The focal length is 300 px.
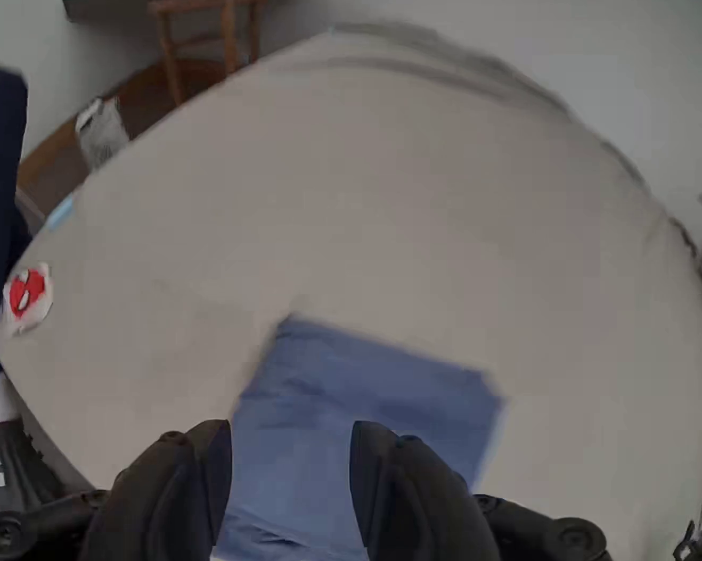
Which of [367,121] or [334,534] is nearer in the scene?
[334,534]

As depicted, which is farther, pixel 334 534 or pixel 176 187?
pixel 176 187

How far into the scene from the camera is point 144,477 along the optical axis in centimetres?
4.8

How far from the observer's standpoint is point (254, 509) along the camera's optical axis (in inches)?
7.64

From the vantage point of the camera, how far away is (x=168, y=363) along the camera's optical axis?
242 millimetres

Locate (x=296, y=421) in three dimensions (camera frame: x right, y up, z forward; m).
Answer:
(-0.043, -0.122, 0.239)

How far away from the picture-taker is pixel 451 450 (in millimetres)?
268

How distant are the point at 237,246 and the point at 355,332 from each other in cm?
16.1

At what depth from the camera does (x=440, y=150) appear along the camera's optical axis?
50.9 cm

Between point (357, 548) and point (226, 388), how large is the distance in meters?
0.192

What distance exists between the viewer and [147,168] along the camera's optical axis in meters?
0.348

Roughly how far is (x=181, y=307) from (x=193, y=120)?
34.9 centimetres

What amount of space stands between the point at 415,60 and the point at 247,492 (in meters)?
1.027

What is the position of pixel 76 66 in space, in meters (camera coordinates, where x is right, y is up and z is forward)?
(-1.237, 1.090, 0.786)

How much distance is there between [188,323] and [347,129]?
0.398 metres

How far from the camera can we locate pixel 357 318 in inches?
12.41

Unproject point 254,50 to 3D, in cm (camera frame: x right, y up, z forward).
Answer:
(-35.8, 99.7, 101.4)

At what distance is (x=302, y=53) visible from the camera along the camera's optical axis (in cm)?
61.5

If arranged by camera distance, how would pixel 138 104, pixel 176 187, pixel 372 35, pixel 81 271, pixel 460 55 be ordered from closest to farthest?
pixel 81 271, pixel 176 187, pixel 372 35, pixel 460 55, pixel 138 104

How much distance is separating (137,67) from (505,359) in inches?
79.19

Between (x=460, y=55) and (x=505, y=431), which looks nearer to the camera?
(x=505, y=431)

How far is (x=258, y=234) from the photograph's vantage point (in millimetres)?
334

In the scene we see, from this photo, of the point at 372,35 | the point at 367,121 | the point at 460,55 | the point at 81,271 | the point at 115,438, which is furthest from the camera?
the point at 460,55
